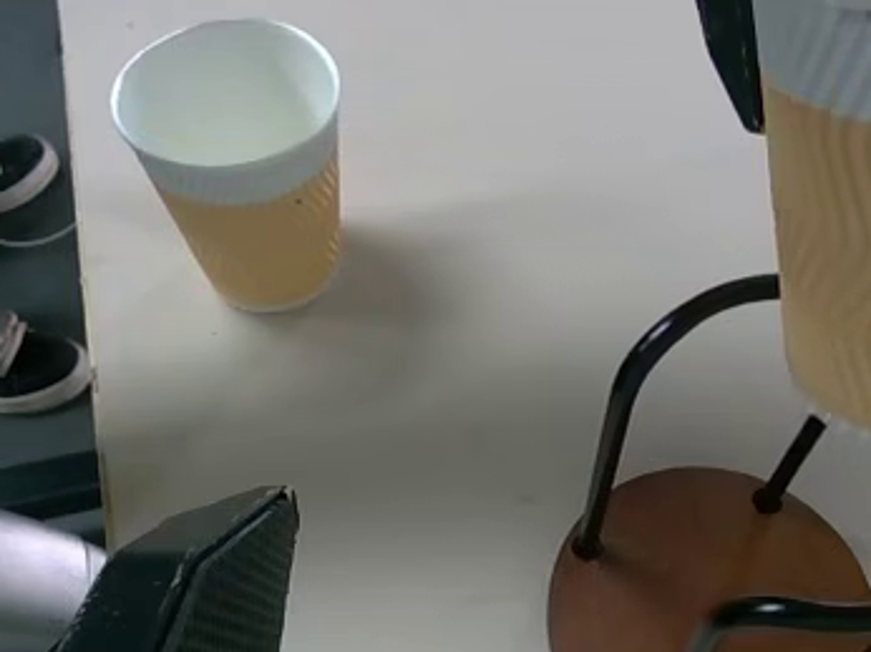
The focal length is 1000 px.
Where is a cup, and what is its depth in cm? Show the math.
Pixel: (225, 109)
Edge pixels: (225, 21), (225, 298)
Size in the image = 298 - 21 = 277 px
Physical size ≈ 9.7 cm
Depth = focal length * physical size / size in the image = 1000 * 9.7 / 277 = 35.0 cm
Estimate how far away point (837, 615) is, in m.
0.203
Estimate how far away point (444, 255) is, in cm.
39.6
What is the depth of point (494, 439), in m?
0.354
